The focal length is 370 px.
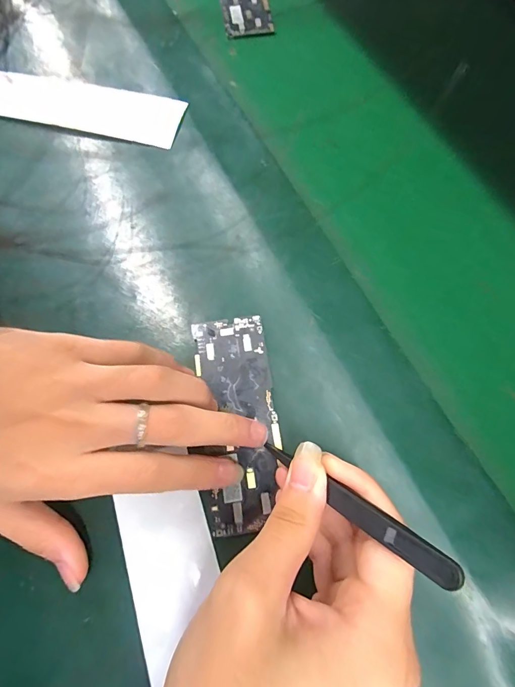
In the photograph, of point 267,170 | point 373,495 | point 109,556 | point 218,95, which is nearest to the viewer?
point 373,495

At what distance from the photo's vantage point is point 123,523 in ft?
0.679

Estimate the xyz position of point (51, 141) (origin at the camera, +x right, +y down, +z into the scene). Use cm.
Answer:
(-17.0, -16.7, 30.9)

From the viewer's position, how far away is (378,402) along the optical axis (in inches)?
8.69

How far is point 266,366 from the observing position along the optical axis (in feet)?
0.765

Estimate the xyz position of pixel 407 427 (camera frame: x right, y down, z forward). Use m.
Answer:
(0.087, 0.048, 0.216)

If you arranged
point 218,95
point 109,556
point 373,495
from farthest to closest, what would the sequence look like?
point 218,95, point 109,556, point 373,495

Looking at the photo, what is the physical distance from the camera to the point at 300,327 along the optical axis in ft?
0.786

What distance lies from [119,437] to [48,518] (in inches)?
2.44

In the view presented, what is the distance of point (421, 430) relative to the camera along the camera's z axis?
0.705 ft

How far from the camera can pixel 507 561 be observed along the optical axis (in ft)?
0.629

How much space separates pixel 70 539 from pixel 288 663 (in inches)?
4.94

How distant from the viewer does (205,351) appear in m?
0.237

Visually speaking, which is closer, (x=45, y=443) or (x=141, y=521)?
(x=45, y=443)

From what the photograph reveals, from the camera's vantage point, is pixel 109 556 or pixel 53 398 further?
pixel 109 556

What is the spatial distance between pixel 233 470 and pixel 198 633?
0.075m

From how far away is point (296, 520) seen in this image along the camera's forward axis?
0.160 metres

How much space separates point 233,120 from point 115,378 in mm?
230

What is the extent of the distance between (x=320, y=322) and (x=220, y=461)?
105 mm

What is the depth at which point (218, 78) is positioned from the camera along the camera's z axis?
31.8 cm

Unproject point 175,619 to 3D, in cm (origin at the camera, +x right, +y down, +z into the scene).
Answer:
(-4.4, 14.6, 19.9)

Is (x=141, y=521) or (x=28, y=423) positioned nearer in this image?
(x=28, y=423)

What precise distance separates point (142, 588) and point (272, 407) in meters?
0.118
